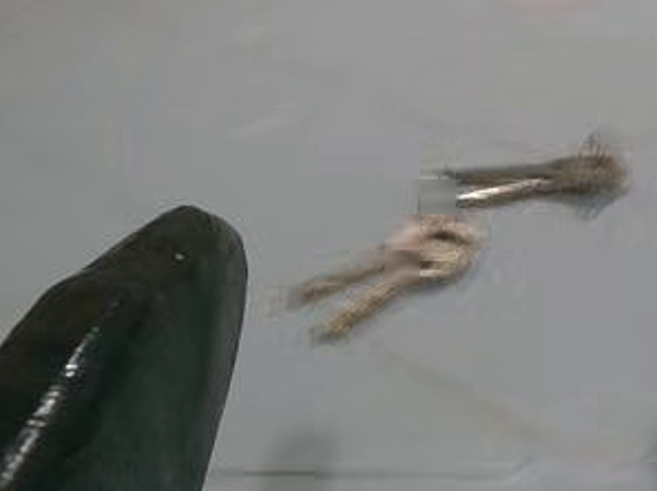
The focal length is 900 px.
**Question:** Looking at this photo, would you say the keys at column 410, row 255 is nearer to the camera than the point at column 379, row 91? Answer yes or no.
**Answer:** yes

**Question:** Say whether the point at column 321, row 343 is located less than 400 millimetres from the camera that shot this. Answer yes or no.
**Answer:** yes

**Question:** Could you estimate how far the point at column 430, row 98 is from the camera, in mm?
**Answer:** 361 millimetres

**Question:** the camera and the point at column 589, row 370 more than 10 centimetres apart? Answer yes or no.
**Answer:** yes

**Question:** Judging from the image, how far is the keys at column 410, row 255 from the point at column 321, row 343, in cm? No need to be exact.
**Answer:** 4 centimetres

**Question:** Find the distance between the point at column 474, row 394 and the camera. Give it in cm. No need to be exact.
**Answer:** 21 centimetres

